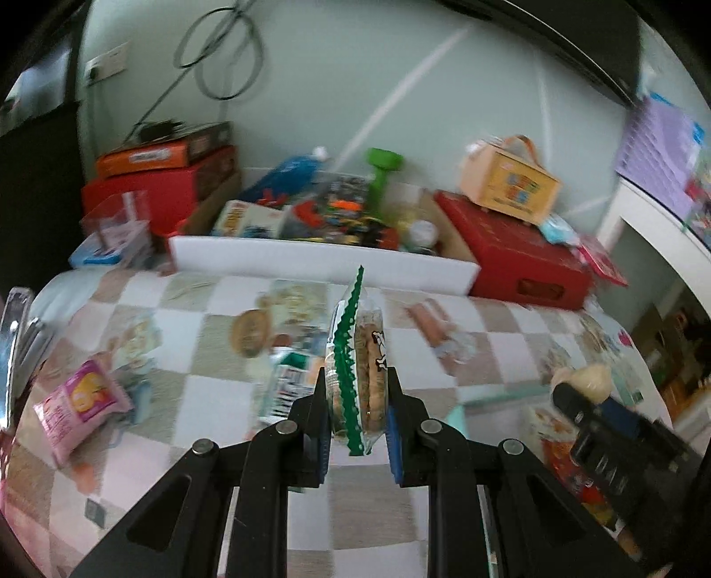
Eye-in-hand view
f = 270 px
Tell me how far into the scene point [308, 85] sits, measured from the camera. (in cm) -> It's about 40.2 cm away.
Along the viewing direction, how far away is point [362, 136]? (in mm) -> That's 485 mm.
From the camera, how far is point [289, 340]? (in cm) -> Roughly 24.2 cm.
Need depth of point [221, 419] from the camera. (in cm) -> The depth is 18.1 cm.
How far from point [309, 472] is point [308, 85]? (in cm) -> Just about 58.9 cm.
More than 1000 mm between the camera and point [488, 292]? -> no
